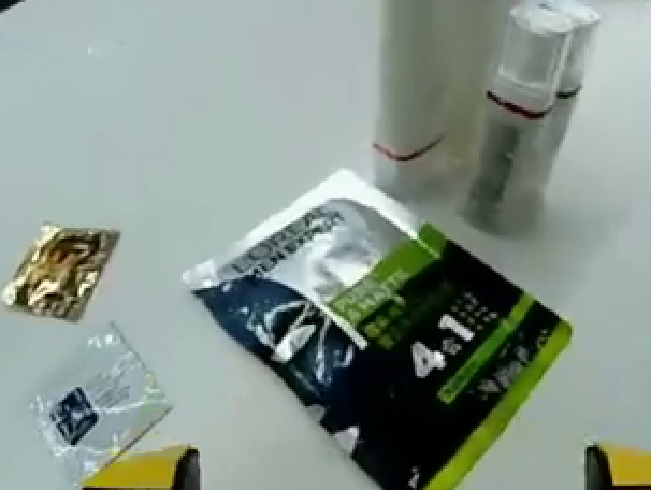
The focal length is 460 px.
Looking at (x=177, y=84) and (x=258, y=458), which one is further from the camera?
(x=177, y=84)

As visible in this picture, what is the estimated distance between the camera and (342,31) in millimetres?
419

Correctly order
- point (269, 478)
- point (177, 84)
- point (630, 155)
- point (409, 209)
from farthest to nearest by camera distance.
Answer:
point (177, 84) → point (630, 155) → point (409, 209) → point (269, 478)

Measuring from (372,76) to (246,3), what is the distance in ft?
0.810

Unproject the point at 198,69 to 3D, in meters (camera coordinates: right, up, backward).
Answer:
(-0.117, 0.156, -0.377)

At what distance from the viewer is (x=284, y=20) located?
0.442m

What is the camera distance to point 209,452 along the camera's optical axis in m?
0.172

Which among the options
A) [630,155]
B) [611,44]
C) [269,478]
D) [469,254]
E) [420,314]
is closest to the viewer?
[269,478]

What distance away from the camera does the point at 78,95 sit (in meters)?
0.371

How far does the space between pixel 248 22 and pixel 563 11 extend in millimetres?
365

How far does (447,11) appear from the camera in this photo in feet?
0.598

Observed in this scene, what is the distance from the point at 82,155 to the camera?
307 millimetres

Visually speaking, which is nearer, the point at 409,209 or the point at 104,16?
the point at 409,209

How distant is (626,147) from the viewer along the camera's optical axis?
0.295 meters

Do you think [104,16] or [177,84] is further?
[104,16]

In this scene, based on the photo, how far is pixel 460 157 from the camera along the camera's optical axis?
26.3 cm

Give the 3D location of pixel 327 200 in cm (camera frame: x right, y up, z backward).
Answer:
(0.1, 2.5, -25.9)

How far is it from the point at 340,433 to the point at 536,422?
8.5 cm

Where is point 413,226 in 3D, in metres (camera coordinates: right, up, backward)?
(0.047, 0.010, -0.240)

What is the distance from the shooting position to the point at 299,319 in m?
0.206

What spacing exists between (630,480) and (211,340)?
0.590 ft

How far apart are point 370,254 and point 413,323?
0.045 m

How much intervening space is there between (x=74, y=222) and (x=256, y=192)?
0.405 ft
